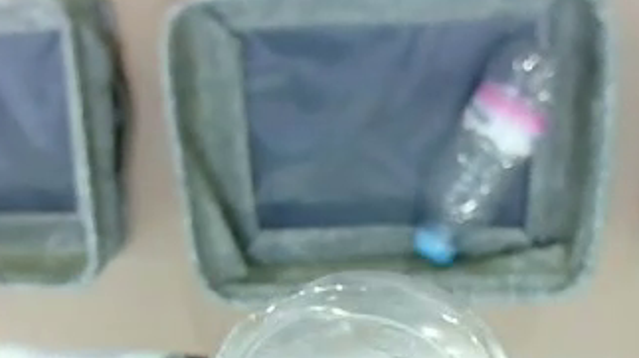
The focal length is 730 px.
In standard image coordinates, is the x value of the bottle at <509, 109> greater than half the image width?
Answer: yes
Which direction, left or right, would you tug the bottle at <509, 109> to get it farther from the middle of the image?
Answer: right
